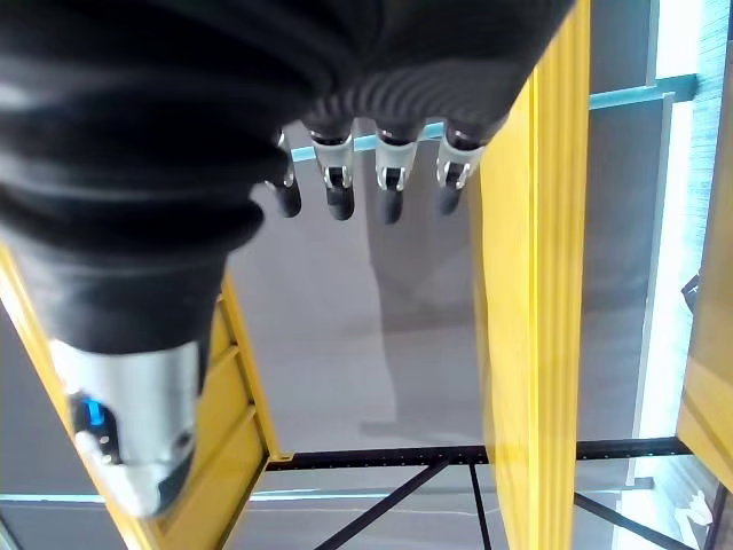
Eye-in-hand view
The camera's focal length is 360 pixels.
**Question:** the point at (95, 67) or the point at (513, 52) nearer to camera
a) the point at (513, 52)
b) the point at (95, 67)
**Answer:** b)

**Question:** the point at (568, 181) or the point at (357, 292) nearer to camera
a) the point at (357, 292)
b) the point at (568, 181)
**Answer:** b)

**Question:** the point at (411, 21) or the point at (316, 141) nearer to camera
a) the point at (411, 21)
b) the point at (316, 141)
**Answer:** a)

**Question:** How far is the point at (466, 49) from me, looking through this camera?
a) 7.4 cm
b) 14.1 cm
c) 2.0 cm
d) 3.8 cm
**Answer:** a)

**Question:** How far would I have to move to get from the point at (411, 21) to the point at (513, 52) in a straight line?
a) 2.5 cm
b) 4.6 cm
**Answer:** a)

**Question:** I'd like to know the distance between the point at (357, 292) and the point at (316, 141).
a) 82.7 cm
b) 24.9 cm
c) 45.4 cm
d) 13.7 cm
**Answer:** a)

